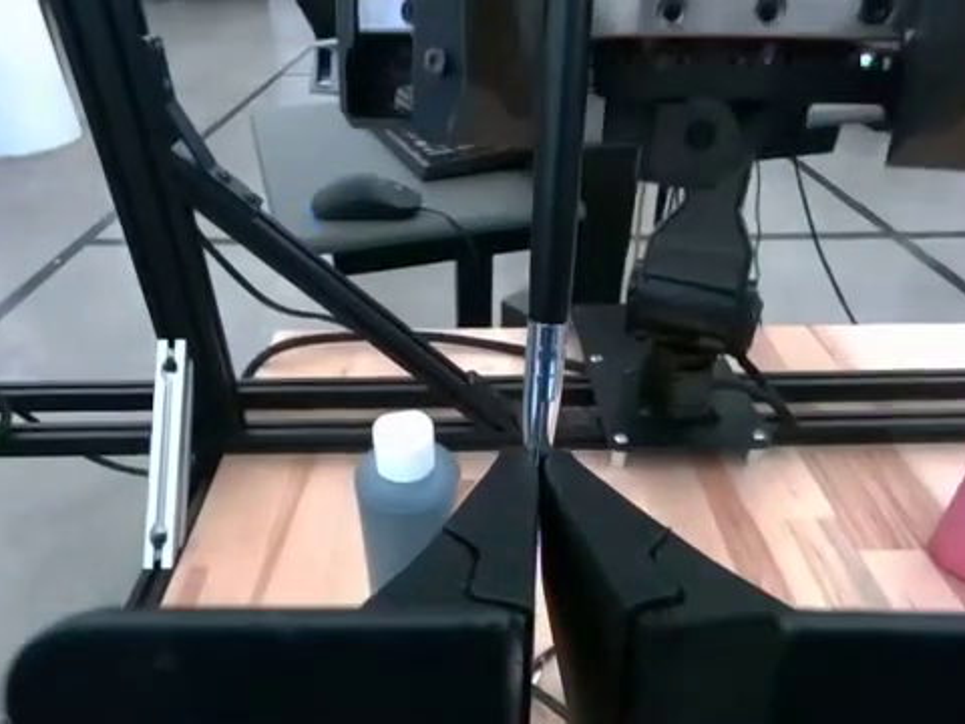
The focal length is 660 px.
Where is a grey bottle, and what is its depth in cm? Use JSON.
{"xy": [409, 471], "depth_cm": 29.0}
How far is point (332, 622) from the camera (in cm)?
3.5
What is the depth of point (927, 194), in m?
3.250
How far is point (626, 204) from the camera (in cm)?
77.3
